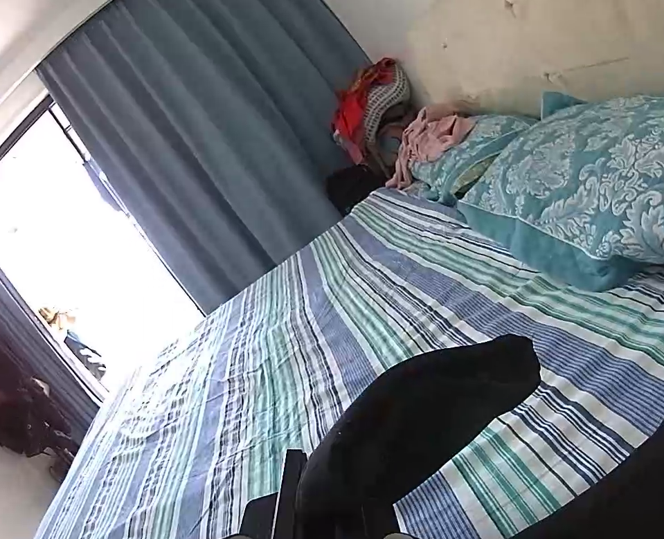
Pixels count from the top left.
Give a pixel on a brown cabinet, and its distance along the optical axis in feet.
No brown cabinet in view
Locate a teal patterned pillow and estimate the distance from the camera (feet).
x=620, y=181, 1.4 ft
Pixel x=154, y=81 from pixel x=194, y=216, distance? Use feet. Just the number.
2.9
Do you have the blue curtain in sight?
Yes
